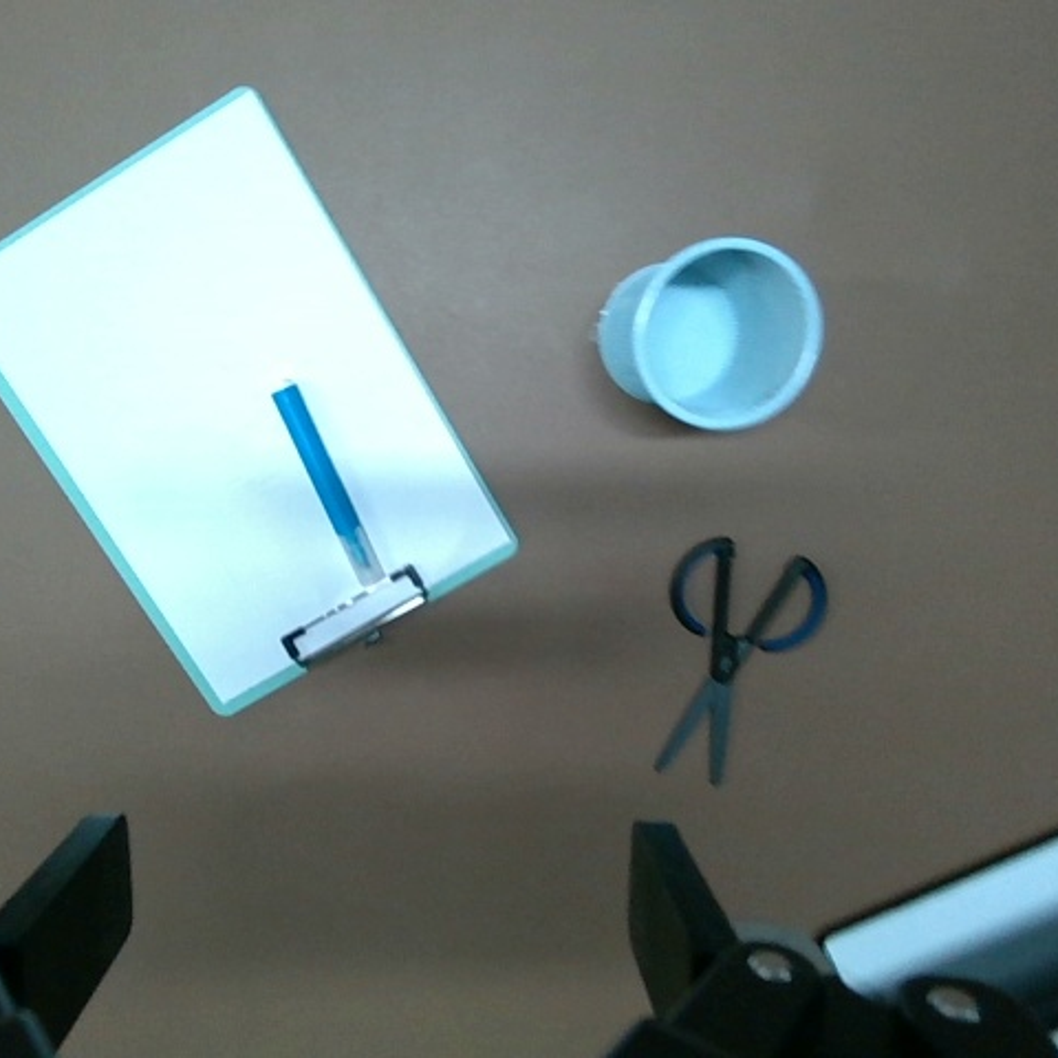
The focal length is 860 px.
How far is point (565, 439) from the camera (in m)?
0.515
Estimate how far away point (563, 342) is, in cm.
50.4
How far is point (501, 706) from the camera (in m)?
0.547
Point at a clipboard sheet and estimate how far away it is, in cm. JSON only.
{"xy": [137, 325], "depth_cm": 49.8}
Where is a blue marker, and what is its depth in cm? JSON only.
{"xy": [289, 402], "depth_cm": 49.1}
